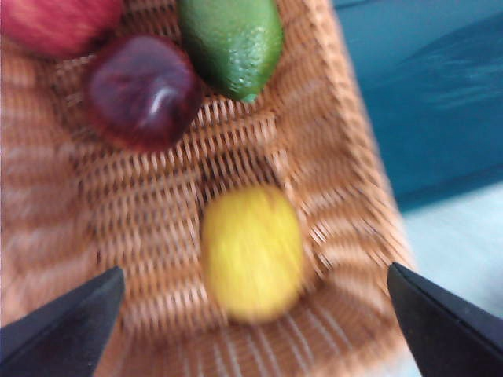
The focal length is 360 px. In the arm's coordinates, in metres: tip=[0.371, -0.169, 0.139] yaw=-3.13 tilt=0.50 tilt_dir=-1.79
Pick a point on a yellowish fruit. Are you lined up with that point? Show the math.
Yellowish fruit: at (253, 253)
Where the gripper would land: (246, 262)
Gap right in the picture ≈ 0.003 m
Gap up in the picture ≈ 0.004 m
Picture right, in the arm's axes = (cos(yaw), sin(yaw)) = (cos(-3.13), sin(-3.13)) = (-1.000, -0.012)
Picture up, in the arm's axes = (-sin(yaw), cos(yaw)) = (0.012, -1.000)
Move = gap right × picture right + gap up × picture up = 0.003 × (-1.000, -0.012) + 0.004 × (0.012, -1.000) = (-0.003, -0.004) m
New position = tip + move = (0.371, -0.169) + (-0.003, -0.004) = (0.368, -0.173) m
Distance to move = √((-0.003)² + (-0.004)²) = 0.005 m
Lined up (within 0.02 m)? 0.005 < 0.02, so yes
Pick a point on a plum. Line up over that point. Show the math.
Plum: at (141, 89)
Where the gripper would land: (246, 262)
Gap right in the picture ≈ -0.049 m
Gap up in the picture ≈ 0.081 m
Picture right, in the arm's axes = (cos(yaw), sin(yaw)) = (cos(-3.13), sin(-3.13)) = (-1.000, -0.012)
Picture up, in the arm's axes = (-sin(yaw), cos(yaw)) = (0.012, -1.000)
Move = gap right × picture right + gap up × picture up = -0.049 × (-1.000, -0.012) + 0.081 × (0.012, -1.000) = (0.050, -0.080) m
New position = tip + move = (0.371, -0.169) + (0.050, -0.080) = (0.421, -0.249) m
Distance to move = √(0.050² + (-0.080)²) = 0.094 m
Lined up before moving (within 0.02 m)? 0.094 ≥ 0.02, so no
